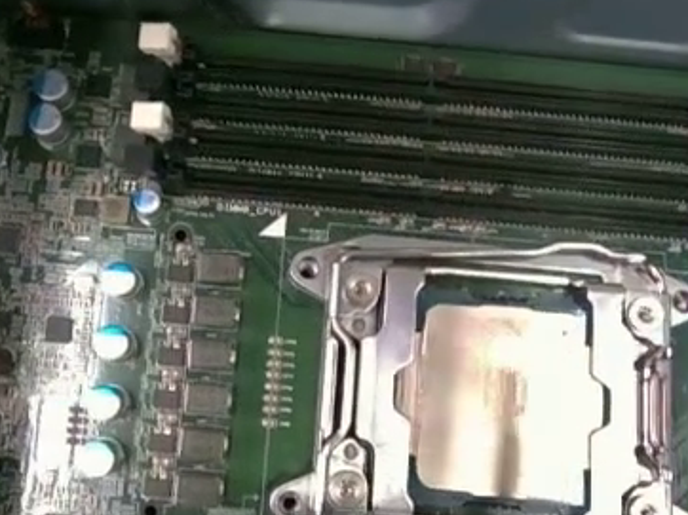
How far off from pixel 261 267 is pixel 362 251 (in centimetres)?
2.5

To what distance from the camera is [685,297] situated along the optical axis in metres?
0.196

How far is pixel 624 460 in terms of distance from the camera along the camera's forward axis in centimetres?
17.9

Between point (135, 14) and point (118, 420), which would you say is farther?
point (135, 14)

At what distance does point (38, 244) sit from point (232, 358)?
55 millimetres

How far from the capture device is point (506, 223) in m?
0.192

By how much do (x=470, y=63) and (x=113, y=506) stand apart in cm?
14.1

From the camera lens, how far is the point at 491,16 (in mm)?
190

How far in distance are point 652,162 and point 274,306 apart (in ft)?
0.341

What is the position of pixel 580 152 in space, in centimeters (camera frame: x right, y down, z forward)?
(6.0, -2.7, 19.8)

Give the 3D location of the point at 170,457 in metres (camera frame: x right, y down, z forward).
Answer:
(-0.041, 0.047, 0.174)

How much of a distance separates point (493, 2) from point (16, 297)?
5.33 inches

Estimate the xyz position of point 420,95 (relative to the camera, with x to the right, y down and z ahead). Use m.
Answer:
(0.019, -0.041, 0.194)

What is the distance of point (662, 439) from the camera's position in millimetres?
182

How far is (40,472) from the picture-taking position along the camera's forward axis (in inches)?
6.69

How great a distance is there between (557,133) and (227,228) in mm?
87

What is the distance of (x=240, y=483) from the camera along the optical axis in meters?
0.175

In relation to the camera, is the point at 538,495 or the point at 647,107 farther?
the point at 647,107

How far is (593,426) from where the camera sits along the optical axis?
180 millimetres

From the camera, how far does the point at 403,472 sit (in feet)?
0.568

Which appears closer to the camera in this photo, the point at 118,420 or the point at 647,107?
the point at 118,420
